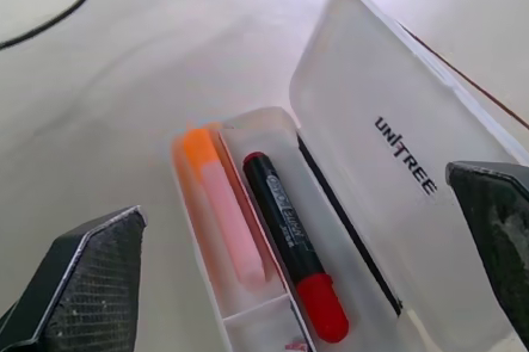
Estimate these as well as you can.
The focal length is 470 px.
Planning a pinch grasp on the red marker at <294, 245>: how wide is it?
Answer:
17 mm
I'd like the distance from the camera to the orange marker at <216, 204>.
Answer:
264 mm
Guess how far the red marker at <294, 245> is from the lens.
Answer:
248 mm
